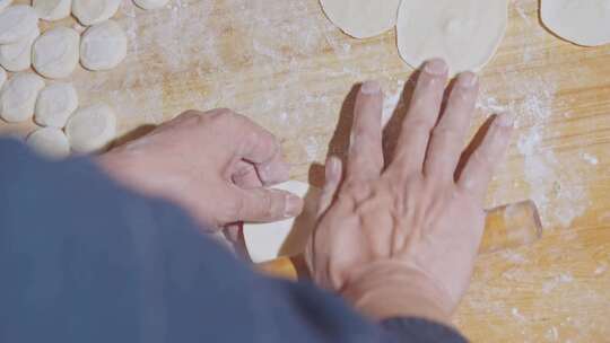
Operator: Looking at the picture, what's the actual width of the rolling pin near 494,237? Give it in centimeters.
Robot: 3.1 centimeters.
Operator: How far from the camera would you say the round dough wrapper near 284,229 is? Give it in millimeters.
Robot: 880 millimeters.
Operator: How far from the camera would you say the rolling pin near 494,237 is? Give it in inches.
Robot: 32.1 inches.
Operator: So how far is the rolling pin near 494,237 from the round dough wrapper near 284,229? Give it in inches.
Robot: 6.4 inches.
